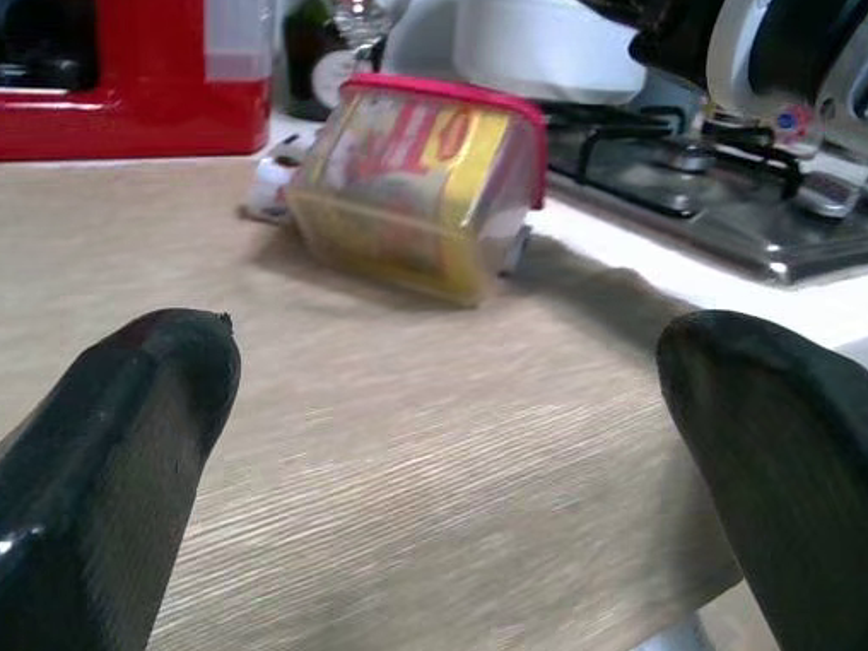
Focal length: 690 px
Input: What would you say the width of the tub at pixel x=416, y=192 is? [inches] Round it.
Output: 4 inches
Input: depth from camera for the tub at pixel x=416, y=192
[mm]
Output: I'd say 261 millimeters.
